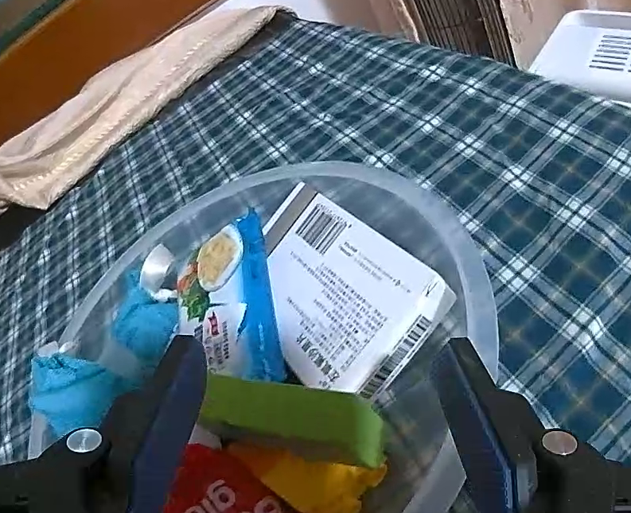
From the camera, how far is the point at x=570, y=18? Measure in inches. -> 20.0 in
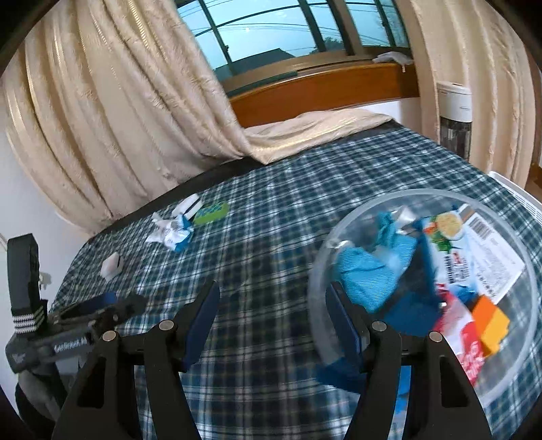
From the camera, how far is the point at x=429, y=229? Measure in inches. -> 5.7 in
